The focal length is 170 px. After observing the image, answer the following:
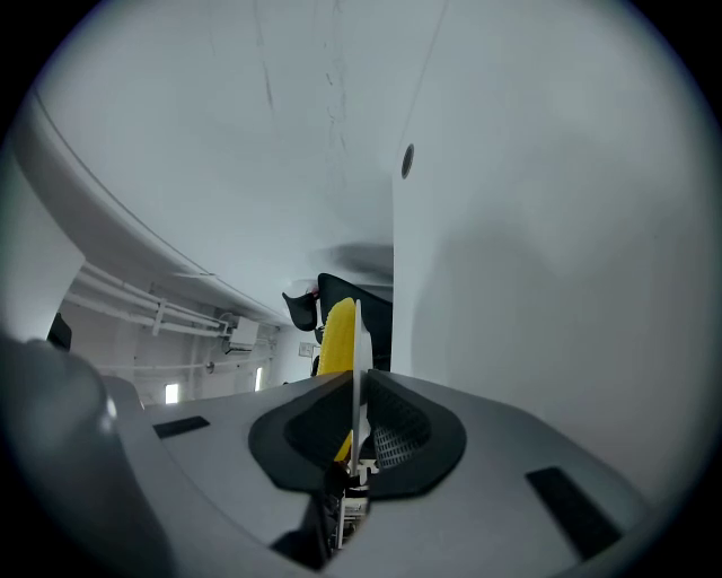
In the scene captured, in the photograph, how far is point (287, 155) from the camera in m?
0.37

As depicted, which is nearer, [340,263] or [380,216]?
[380,216]

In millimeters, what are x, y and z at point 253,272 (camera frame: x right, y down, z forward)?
(-878, -129, 1194)

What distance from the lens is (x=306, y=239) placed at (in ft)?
2.52

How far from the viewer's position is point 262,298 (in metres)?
1.98

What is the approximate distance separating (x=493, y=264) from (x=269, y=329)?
5450 millimetres

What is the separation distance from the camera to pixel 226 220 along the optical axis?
0.62m

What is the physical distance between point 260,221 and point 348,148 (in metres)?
0.50

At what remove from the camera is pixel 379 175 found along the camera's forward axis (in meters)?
0.43

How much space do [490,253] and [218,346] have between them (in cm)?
404.4

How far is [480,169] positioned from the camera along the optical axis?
0.08 meters

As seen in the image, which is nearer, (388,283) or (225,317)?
(388,283)

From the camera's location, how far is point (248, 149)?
1.107 feet

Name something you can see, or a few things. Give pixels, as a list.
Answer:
- plate [360, 339]

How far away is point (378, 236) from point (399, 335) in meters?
0.56

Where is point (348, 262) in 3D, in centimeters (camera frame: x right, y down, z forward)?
(-9.8, -15.0, 95.2)

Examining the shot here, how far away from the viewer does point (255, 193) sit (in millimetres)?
495

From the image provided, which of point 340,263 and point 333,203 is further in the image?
point 340,263
